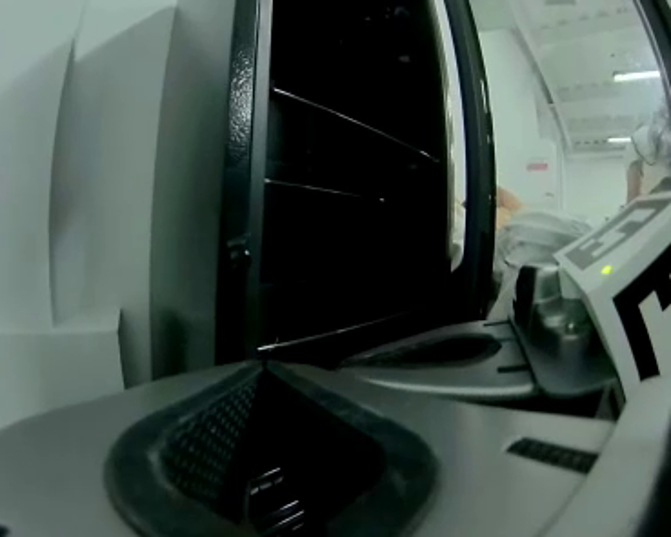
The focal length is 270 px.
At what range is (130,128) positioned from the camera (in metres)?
0.360

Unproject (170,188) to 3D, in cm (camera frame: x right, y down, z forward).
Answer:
(-20.9, -10.1, 29.8)

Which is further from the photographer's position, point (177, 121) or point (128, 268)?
point (128, 268)

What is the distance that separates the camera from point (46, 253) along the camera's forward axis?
0.257 metres

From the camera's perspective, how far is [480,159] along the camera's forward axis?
14.85 inches

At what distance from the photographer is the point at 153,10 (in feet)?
1.063

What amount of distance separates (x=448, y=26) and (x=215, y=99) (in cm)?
43.5

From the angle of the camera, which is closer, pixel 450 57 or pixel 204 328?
pixel 204 328

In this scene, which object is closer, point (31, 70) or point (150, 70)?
point (31, 70)

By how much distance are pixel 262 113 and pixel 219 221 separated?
0.290 feet

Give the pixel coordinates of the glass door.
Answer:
[564,115]

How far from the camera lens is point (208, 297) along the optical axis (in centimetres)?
19.1

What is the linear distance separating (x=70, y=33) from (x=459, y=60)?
62.5 centimetres

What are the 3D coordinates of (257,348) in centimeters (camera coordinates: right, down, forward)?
(-5.8, 6.4, 20.8)

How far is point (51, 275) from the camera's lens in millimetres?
279

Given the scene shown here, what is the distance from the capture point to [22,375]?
0.777 feet

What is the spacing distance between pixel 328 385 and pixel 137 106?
0.551 m

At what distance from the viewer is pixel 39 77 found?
18.9 cm
